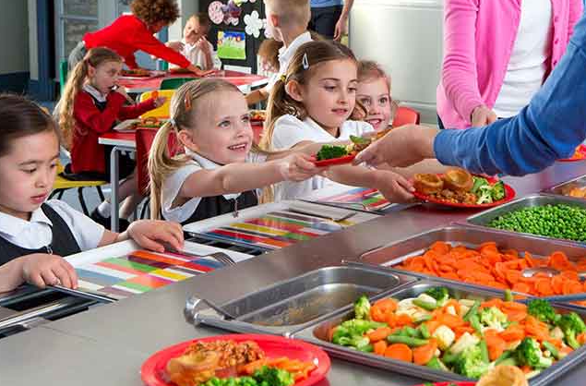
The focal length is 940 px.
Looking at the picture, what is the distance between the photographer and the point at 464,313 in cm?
147

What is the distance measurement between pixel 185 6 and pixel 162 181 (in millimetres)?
7038

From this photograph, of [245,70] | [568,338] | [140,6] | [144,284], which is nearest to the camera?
[568,338]

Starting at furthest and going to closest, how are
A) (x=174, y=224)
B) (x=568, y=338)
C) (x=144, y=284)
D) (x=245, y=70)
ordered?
(x=245, y=70)
(x=174, y=224)
(x=144, y=284)
(x=568, y=338)

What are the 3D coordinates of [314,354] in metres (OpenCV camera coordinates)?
(0.03, 0.22, 1.26)

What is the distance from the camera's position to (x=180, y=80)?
6286 millimetres

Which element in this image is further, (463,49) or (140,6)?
(140,6)

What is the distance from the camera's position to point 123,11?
1062 centimetres

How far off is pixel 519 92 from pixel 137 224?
63.4 inches

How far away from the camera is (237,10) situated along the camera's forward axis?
9.10m

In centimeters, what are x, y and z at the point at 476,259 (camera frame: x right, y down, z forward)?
(37, 13, 190)

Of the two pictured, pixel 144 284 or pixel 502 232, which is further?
pixel 502 232

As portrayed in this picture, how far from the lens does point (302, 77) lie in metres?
3.30

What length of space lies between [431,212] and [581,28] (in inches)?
31.8

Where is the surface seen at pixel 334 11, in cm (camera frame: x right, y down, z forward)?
(34, -149, 772)

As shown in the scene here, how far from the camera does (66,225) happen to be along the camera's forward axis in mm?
2272

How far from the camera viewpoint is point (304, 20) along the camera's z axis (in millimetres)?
5317

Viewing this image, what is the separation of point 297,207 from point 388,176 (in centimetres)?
26

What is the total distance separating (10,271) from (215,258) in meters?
0.39

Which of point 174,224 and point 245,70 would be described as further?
point 245,70

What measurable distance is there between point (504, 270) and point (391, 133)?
56 centimetres

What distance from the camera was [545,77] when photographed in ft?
10.4

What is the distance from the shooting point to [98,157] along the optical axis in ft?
16.8
